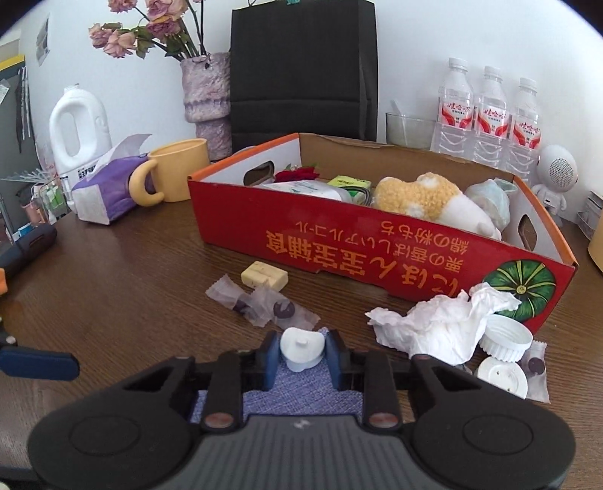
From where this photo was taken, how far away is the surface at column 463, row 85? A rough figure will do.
Somewhere near 32 cm.
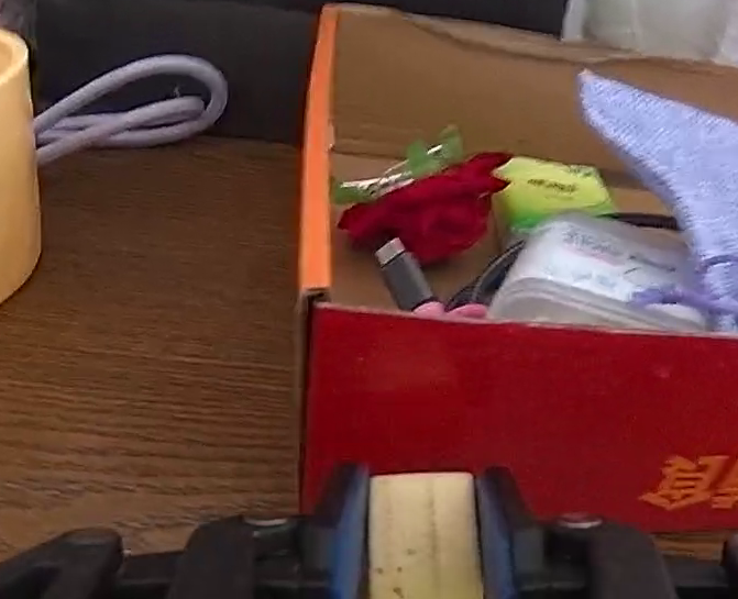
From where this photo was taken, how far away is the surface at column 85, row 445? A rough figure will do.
Somewhere near 22 cm.
